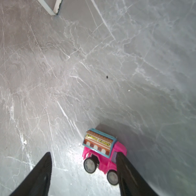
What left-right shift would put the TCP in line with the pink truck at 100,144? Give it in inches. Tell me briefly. Should be 0.7 in right.
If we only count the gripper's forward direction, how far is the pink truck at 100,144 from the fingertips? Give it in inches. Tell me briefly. Approx. 0.5 in.
